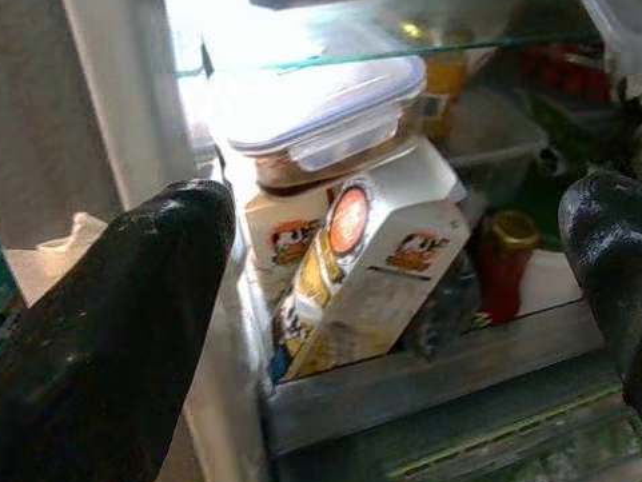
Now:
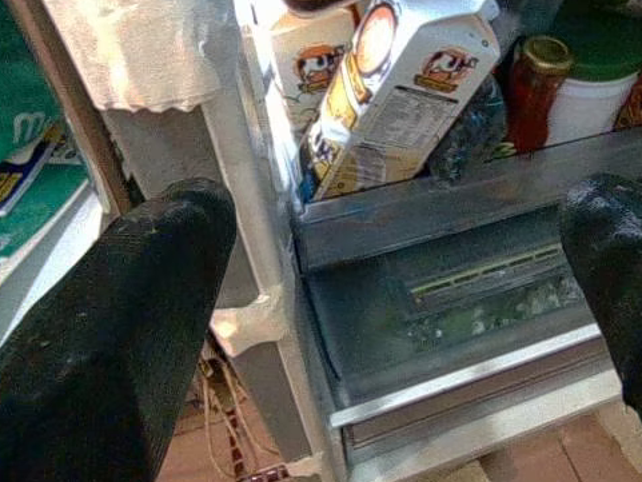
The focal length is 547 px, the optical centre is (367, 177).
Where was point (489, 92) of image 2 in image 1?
[460, 267]
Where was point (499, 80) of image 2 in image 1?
[470, 254]
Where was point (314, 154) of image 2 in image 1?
[286, 329]
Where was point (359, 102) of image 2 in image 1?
[332, 281]
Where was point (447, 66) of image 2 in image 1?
[419, 247]
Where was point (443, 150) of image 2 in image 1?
[417, 325]
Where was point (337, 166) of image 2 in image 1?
[309, 344]
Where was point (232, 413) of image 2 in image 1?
out of view
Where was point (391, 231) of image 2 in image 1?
[366, 408]
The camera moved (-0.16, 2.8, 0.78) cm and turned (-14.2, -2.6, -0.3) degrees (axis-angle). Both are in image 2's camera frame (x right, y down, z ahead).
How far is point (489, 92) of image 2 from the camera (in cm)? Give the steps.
In image 1: (460, 267)
Lens distortion: small
Without the rotation = (460, 267) rotated by (14.2, 2.6, 0.3) degrees = (485, 131)
Shift in y = 131 − 92 = 39 px
Pixels from centre = 131 − 177 = -46 px
Depth = (focal length × move down − pixels from centre × move ahead) / shift = (547 × 2.8 − (-46) × 0.78) / 39 = (1531.6 − (-35.88)) / 39 = 1567.48 / 39 = 40.2 cm
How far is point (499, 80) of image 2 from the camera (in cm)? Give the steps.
In image 1: (470, 254)
Lens distortion: small
Without the rotation = (470, 254) rotated by (14.2, 2.6, 0.3) degrees = (496, 118)
Shift in y = 118 − 80 = 38 px
Pixels from centre = 118 − 177 = -59 px
Depth = (focal length × move down − pixels from centre × move ahead) / shift = (547 × 2.8 − (-59) × 0.78) / 38 = (1531.6 − (-46.02)) / 38 = 1577.62 / 38 = 41.5 cm
